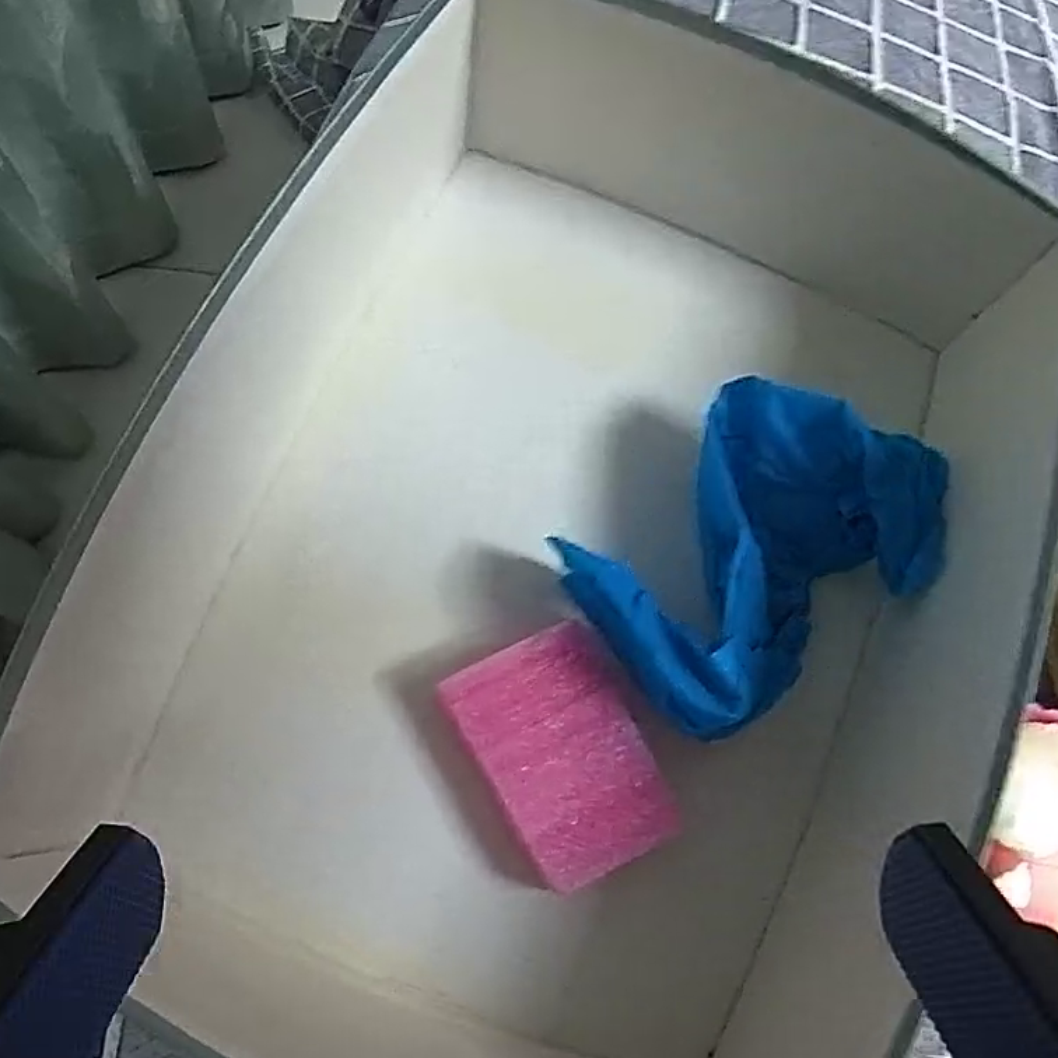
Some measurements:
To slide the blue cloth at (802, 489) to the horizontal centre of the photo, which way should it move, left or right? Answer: left
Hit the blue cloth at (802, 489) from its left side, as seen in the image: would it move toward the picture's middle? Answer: no
